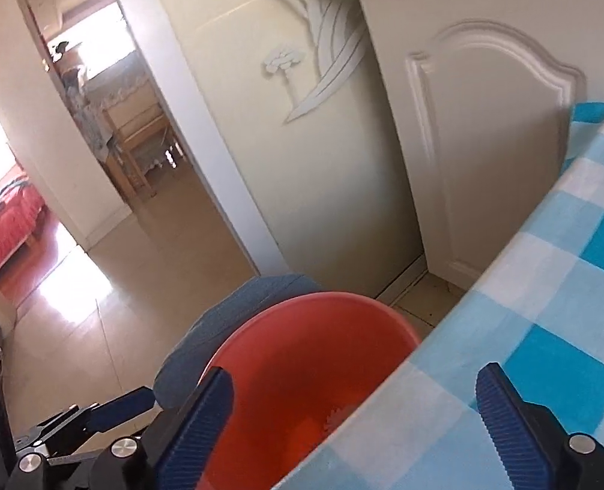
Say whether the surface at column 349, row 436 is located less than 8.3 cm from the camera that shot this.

no

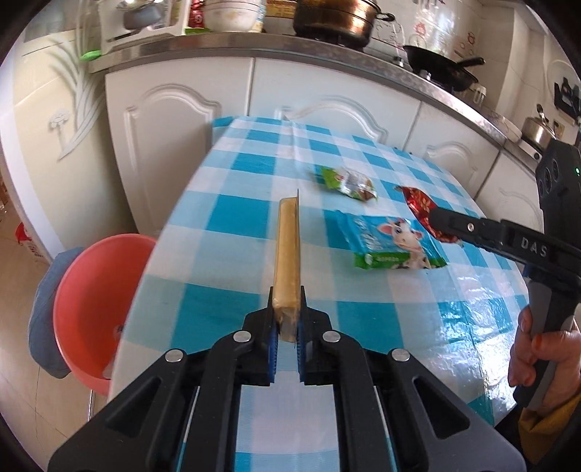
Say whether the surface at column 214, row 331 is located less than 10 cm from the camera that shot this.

no

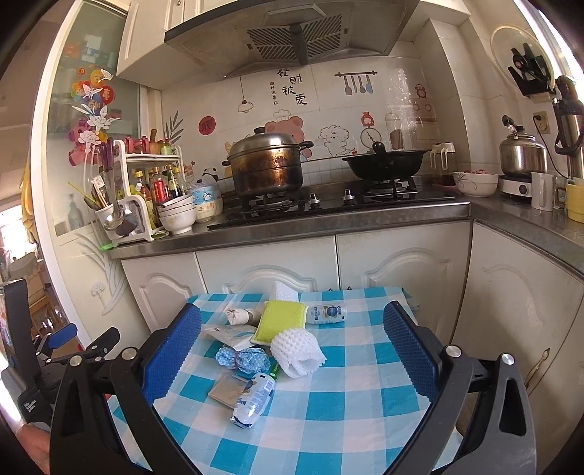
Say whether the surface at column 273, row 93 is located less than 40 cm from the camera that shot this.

no

